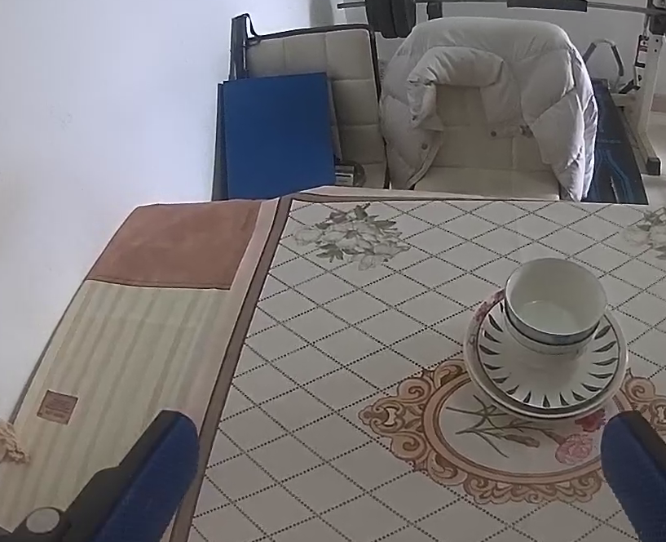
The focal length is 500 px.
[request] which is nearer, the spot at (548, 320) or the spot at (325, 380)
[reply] spot at (548, 320)
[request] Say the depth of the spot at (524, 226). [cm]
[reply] 76.3
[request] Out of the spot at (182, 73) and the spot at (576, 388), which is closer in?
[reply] spot at (576, 388)
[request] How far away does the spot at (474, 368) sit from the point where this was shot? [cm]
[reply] 56.3
